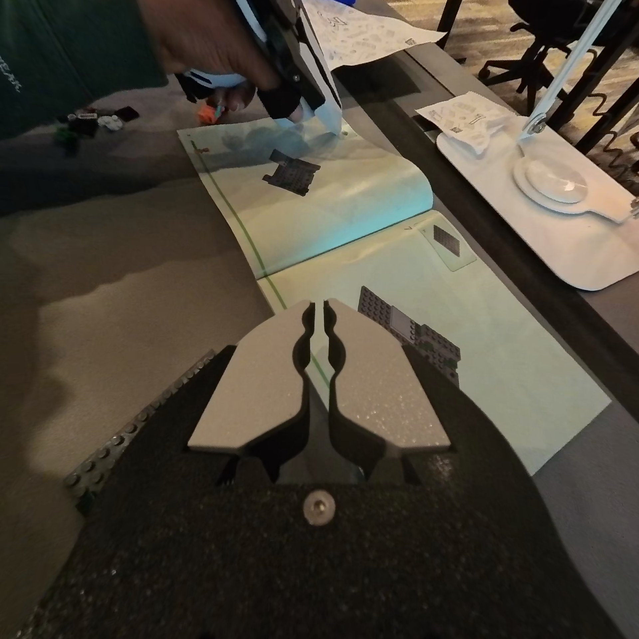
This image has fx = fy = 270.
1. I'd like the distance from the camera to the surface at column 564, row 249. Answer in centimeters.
24.4 cm.
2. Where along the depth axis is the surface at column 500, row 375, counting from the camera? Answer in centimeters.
18.6 cm.
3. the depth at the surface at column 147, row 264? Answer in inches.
7.9 in.
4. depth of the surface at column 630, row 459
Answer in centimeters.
17.2 cm.
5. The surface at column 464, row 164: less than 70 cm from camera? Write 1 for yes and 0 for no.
1
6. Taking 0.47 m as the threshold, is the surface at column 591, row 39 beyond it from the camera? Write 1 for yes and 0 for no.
0
